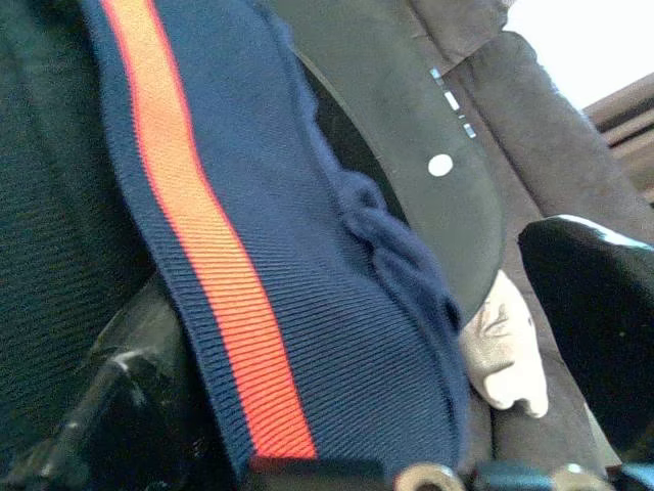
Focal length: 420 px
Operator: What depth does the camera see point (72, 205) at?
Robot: 0.083 m
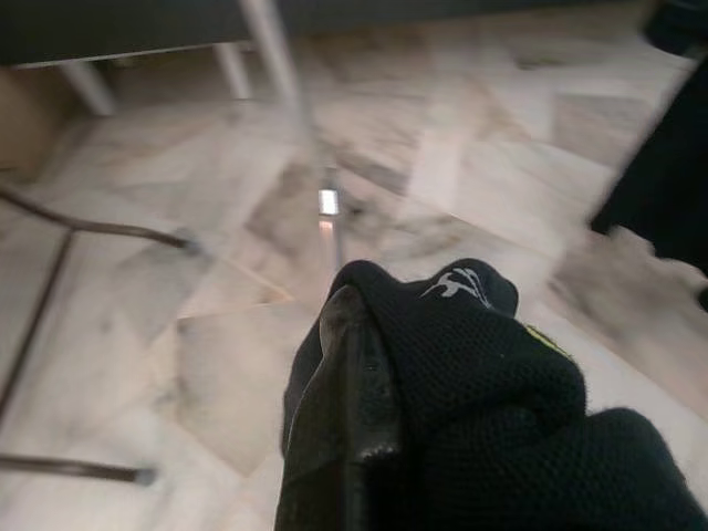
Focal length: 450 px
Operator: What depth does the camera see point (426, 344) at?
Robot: 0.067 m
